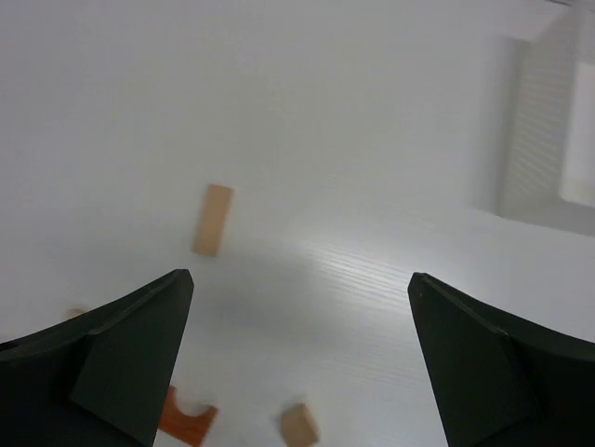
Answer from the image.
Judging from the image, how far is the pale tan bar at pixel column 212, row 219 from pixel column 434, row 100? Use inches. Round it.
11 in

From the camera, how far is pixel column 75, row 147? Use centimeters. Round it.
41 cm

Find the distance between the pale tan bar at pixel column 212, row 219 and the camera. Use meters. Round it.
0.40 m

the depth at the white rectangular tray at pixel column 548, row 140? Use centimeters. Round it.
37 cm

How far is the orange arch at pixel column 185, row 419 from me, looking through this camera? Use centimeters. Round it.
36 cm

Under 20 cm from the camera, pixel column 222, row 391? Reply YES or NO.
NO

